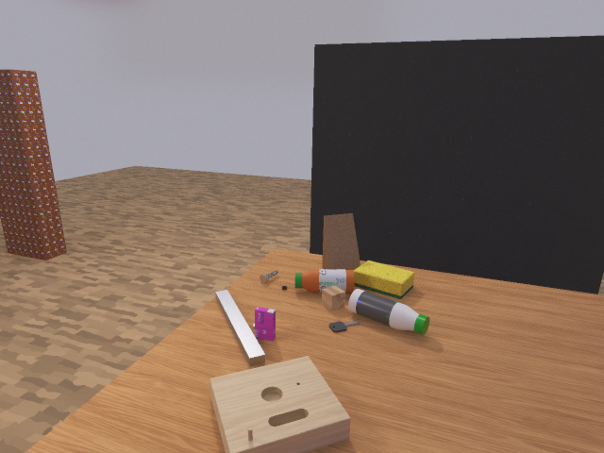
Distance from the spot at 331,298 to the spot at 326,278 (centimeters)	6 centimetres
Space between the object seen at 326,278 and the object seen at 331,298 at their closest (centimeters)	1 centimetre
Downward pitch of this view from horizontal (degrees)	17°
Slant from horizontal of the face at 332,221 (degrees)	65°
